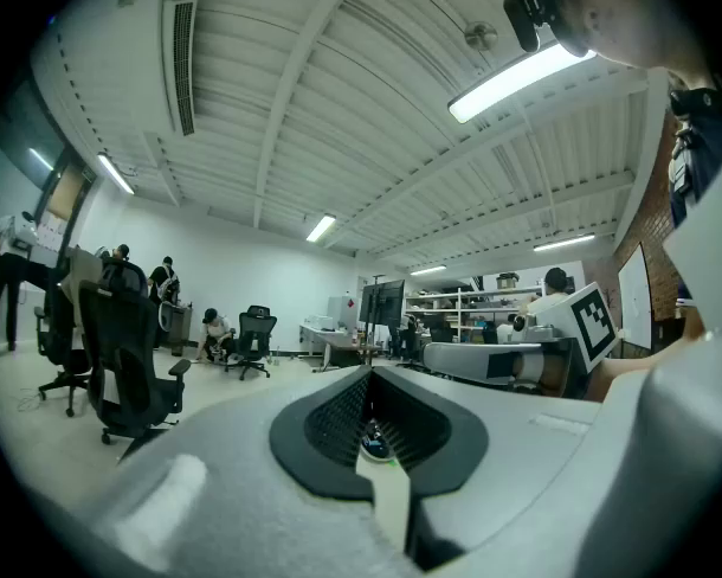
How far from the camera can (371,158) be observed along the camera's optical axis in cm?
182.4

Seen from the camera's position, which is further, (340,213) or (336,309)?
(336,309)

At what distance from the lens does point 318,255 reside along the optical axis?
4.31 meters

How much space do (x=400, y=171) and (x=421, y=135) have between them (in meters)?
0.58

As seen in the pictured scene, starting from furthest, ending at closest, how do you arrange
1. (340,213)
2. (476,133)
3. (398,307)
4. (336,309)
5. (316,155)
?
(336,309) > (340,213) > (398,307) > (316,155) > (476,133)

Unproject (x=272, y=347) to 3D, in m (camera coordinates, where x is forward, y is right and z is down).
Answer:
(3.564, -1.893, 1.270)

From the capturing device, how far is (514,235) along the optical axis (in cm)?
286.1

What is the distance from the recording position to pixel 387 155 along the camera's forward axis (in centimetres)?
175.9

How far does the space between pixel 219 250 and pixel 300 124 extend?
2959 millimetres

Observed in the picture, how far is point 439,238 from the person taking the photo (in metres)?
3.33

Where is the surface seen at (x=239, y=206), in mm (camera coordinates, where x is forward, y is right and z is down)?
(3020, -2464, -1631)

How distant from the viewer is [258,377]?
2354 millimetres

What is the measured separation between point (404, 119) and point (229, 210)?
12.261ft

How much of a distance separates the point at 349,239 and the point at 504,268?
3963 millimetres

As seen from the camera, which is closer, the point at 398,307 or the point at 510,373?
the point at 510,373

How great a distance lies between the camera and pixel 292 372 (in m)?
2.85

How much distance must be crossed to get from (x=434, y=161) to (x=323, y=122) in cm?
129.6

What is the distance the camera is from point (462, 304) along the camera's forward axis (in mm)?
4279

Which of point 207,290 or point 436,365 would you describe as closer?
point 436,365

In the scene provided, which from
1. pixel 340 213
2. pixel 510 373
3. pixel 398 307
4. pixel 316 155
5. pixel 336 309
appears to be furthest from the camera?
pixel 336 309

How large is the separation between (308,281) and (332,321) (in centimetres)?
125.5

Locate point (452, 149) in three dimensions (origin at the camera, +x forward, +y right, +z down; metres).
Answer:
(1.469, 0.978, -1.490)

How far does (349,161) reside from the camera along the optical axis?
1.91 m
